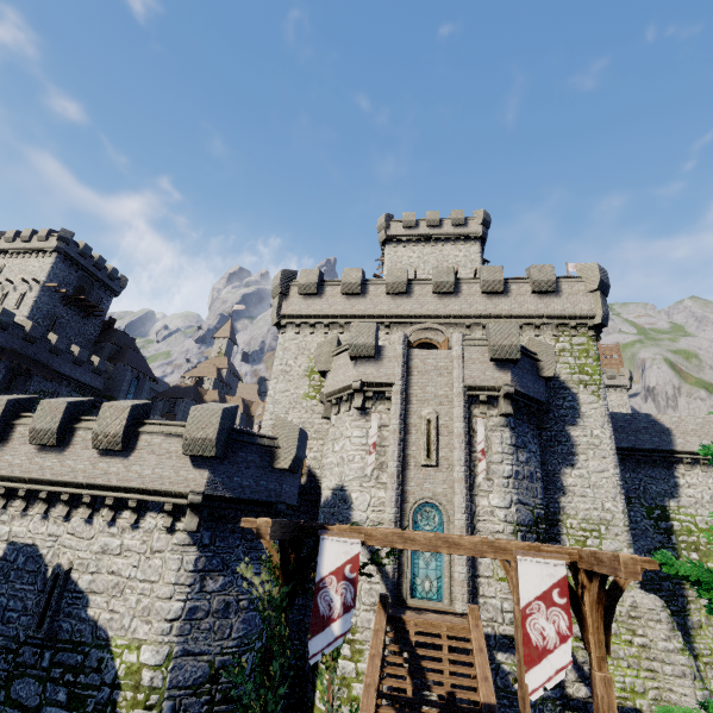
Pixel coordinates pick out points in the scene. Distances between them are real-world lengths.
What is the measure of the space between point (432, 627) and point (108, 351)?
183ft

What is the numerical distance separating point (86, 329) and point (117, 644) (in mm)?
51113

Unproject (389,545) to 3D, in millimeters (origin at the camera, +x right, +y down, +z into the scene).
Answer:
(684, 3831, 7682)

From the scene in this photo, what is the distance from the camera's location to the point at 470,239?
39460 mm

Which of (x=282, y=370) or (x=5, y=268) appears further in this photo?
(x=5, y=268)

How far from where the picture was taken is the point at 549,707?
46.9 feet

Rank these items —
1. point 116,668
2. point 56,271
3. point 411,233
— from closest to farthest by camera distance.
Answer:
point 116,668, point 411,233, point 56,271

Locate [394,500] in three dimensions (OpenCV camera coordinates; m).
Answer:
(1.68, 6.26, 16.51)

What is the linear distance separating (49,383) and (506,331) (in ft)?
155

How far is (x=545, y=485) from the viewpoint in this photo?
1941cm

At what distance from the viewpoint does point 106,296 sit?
183ft

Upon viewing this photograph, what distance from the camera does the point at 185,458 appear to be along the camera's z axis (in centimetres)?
1464

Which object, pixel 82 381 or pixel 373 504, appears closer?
pixel 373 504

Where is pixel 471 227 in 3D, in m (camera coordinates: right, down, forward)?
(12.00, -13.32, 39.47)

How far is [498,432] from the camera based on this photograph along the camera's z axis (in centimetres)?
1758

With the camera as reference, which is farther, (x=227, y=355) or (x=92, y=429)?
(x=227, y=355)

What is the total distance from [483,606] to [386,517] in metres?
4.98

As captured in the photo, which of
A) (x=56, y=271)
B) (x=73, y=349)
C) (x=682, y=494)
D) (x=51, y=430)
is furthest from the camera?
(x=56, y=271)

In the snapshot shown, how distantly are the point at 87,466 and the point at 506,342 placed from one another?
18738 mm

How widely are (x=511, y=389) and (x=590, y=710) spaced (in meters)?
12.8

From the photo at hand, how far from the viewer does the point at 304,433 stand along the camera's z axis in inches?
663

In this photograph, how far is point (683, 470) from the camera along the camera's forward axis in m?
25.9

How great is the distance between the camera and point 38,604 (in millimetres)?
13720
